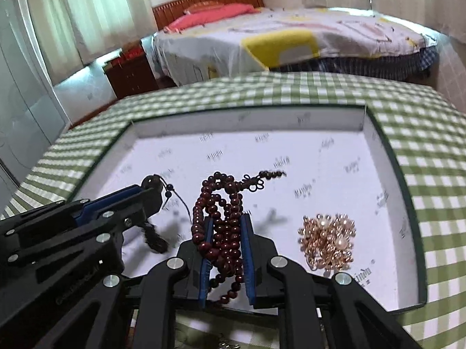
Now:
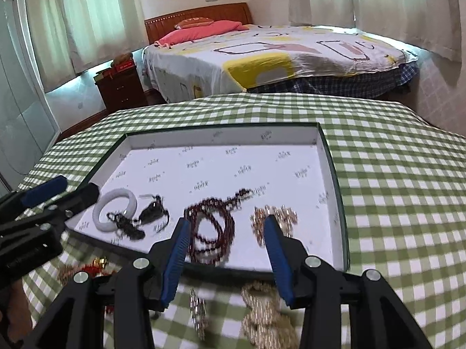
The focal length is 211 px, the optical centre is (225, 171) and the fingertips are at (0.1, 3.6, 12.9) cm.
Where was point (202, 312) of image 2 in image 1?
out of view
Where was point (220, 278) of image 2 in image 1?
[259, 318]
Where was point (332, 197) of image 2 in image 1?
[397, 199]
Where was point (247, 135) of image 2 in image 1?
[279, 119]
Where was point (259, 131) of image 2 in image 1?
[293, 114]
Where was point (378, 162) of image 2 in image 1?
[430, 154]
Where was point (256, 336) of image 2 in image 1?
out of view
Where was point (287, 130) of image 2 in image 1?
[328, 113]
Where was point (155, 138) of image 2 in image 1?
[166, 124]
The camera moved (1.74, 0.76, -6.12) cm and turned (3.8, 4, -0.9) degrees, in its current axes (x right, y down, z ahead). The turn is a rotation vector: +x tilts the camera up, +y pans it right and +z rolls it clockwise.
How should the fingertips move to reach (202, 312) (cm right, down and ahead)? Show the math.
Match in image 1: out of view, so can't triangulate
Depth ~ 14.5 cm
Right of the camera ~ -1.9 cm
Down from the camera ~ 11.6 cm
Offset = (right, down, depth) - fingertips = (-1.9, 11.6, 14.5) - (0.1, 3.6, 12.9) = (-2.0, 8.0, 1.6) cm
Between the fingers? no
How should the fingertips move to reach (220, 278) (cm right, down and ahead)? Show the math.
Match in image 1: (259, 318)
Lens distortion: too large to triangulate
Depth ~ 16.4 cm
Right of the camera ~ -0.4 cm
Down from the camera ~ 9.1 cm
Offset = (right, down, depth) - fingertips = (-0.4, 9.1, 16.4) - (0.1, 3.6, 12.9) = (-0.5, 5.5, 3.5) cm
Between the fingers? no
